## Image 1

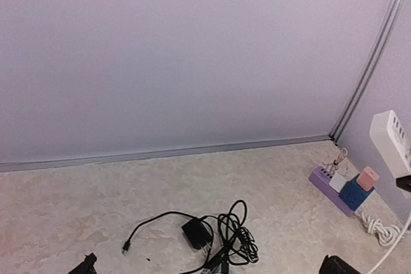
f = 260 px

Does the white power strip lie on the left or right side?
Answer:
Right.
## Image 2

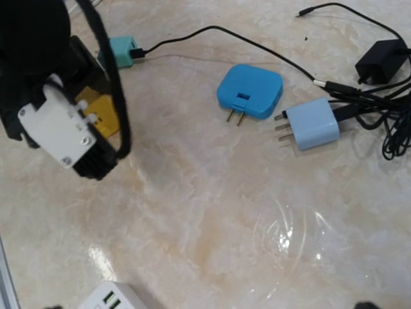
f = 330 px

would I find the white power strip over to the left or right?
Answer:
Left.
